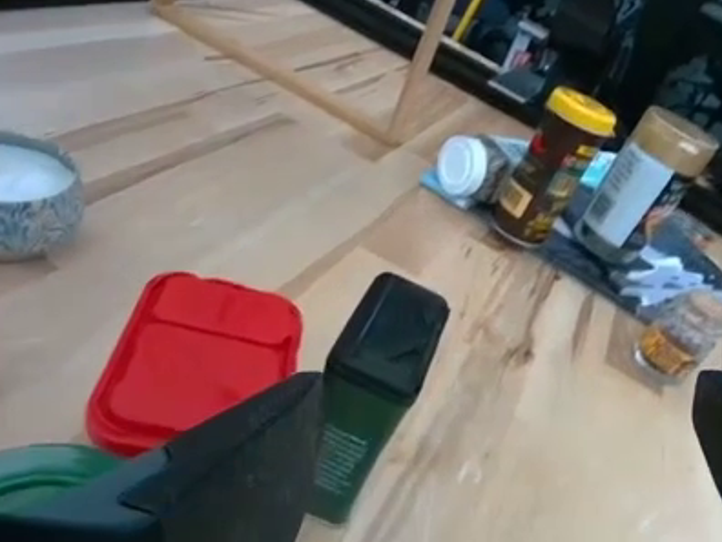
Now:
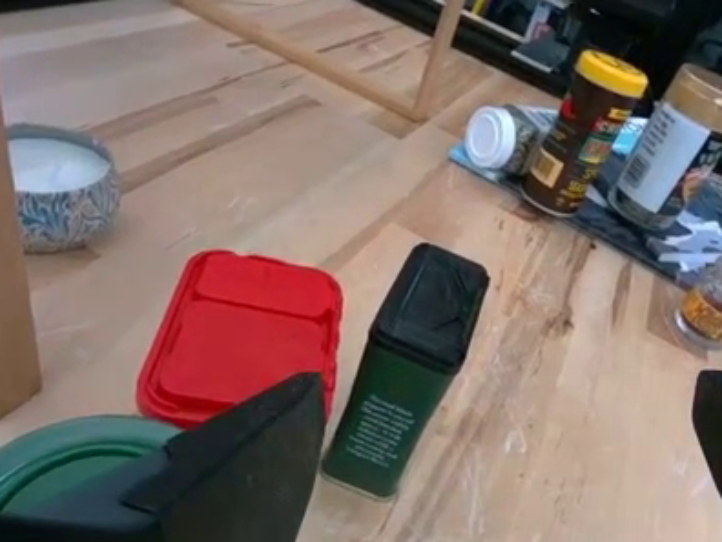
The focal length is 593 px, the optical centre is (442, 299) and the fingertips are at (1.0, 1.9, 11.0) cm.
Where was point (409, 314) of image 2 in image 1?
[367, 344]
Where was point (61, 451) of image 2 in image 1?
[3, 480]
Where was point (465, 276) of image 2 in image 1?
[425, 308]
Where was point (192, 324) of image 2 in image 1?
[147, 348]
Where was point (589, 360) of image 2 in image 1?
[548, 391]
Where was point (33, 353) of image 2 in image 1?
out of view
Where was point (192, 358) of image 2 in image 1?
[145, 383]
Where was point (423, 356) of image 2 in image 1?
[379, 387]
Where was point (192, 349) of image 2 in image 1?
[145, 374]
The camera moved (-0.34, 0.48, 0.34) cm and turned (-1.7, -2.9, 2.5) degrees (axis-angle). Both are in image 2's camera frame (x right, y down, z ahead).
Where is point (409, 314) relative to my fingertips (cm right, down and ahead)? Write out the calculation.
In image 1: (367, 344)
Lens distortion: small
Corrected for the turn = (367, 344) rotated by (1.7, 2.9, -2.5) degrees = (399, 329)
Shift in y = 329 - 314 = 15 px
Pixels from centre = 329 - 299 = 30 px
Depth = (focal length * move down - pixels from centre * move ahead) / shift = (593 * 0.48 - 30 * 0.34) / 15 = (284.64 - 10.2) / 15 = 274.44 / 15 = 18.3 cm
Right of the camera = (x - centre x) * depth / focal length = (409 - 442) * 18.3 / 593 = -1.0 cm
Down from the camera = (y - centre y) * depth / focal length = (314 - 299) * 18.3 / 593 = 0.5 cm
Offset = (right, down, depth) - fingertips = (-1.0, 0.5, 18.3) - (1.0, 1.9, 11.0) = (-2.0, -1.4, 7.3) cm
Is that point where the fingertips would close? no
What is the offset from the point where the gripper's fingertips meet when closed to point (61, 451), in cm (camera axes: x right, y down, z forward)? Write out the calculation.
In image 1: (3, 480)
Lens distortion: small
Corrected for the turn = (3, 480) rotated by (1.7, 2.9, -2.5) degrees = (59, 473)
Shift in y = 473 - 451 = 22 px
Pixels from centre = 473 - 299 = 174 px
Depth = (focal length * move down - pixels from centre * move ahead) / shift = (593 * 0.48 - 174 * 0.34) / 22 = (284.64 - 59.16) / 22 = 225.48 / 22 = 10.2 cm
Right of the camera = (x - centre x) * depth / focal length = (61 - 442) * 10.2 / 593 = -6.6 cm
Down from the camera = (y - centre y) * depth / focal length = (451 - 299) * 10.2 / 593 = 2.6 cm
Offset = (right, down, depth) - fingertips = (-6.6, 2.6, 10.2) - (1.0, 1.9, 11.0) = (-7.6, 0.7, -0.8) cm
Is that point where the fingertips would close? no
